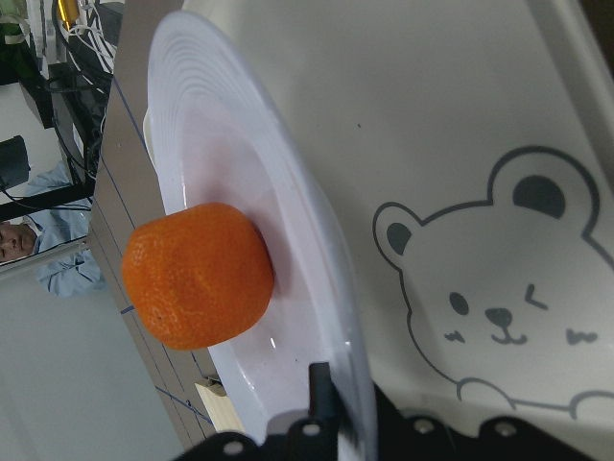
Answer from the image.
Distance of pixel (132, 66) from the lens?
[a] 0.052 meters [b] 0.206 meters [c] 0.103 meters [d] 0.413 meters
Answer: d
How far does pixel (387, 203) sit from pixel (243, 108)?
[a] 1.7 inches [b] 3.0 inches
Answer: b
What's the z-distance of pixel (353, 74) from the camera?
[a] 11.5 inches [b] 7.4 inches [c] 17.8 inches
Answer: b
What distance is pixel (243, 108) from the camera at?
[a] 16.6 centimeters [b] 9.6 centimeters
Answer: a
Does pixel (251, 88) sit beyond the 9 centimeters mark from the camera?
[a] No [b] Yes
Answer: b
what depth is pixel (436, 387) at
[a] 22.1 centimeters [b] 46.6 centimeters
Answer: a
